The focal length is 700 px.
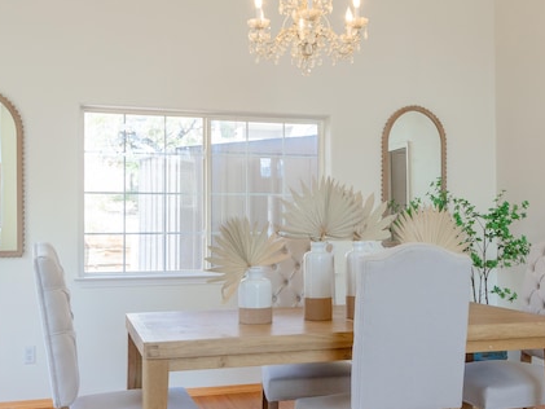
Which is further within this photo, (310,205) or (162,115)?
(162,115)

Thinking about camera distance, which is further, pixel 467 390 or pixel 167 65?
pixel 167 65

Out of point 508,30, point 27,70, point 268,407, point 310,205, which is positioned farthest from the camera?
point 508,30

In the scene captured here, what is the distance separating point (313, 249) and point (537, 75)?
2853 millimetres

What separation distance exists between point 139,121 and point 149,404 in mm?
2707

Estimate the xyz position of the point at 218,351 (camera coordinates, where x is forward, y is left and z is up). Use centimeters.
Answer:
(238, 18, -50)

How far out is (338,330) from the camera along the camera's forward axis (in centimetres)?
255

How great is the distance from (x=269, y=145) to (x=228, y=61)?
2.12 feet

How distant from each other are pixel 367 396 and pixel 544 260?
4.99ft

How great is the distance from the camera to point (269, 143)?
194 inches

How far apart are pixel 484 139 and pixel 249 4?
2.04 meters

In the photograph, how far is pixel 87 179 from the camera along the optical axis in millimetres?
4574

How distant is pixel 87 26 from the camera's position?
4.46 metres

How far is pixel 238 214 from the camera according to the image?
4840 millimetres

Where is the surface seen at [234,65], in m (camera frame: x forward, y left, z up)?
(4.73, 0.25, 0.94)

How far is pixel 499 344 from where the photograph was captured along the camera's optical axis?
104 inches

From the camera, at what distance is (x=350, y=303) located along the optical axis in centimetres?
283

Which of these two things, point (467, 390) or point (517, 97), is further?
point (517, 97)

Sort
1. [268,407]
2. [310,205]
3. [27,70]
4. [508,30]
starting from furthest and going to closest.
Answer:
[508,30] → [27,70] → [268,407] → [310,205]

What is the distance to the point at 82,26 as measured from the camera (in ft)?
14.6

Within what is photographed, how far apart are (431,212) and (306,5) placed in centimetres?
115

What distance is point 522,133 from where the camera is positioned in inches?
197

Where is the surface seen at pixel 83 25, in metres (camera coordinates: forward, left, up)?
(4.46, 1.20, 1.13)
